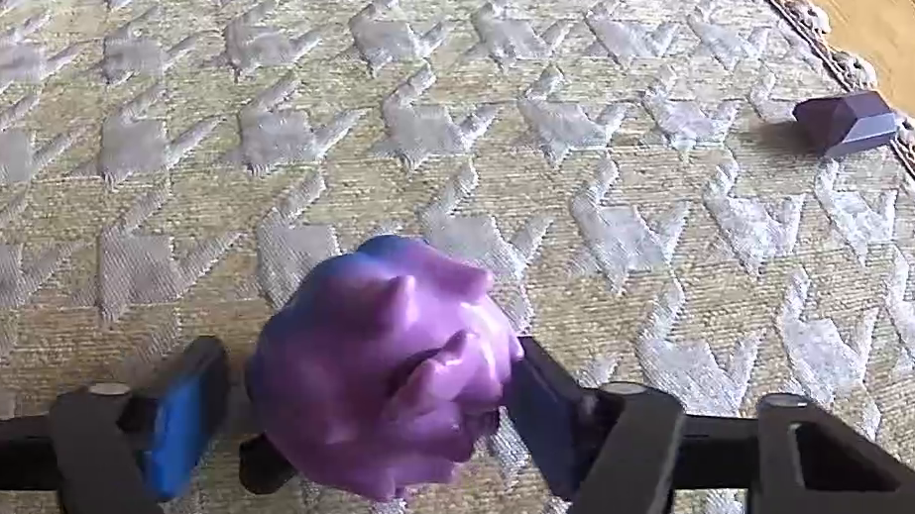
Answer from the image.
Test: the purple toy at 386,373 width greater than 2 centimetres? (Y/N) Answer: Y
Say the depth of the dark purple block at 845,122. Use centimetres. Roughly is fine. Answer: Its depth is about 21 centimetres.
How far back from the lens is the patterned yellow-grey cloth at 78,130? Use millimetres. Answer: That's 221 millimetres.
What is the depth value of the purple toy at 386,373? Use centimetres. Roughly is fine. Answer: 12 centimetres or so.
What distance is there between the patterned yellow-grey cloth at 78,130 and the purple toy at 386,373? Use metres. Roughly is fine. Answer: 0.15 metres or so.
